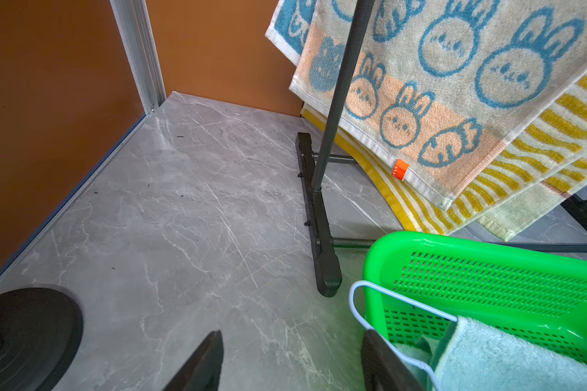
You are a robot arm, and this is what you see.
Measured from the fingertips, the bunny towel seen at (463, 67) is 27 cm away.
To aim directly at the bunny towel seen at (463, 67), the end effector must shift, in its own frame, up.
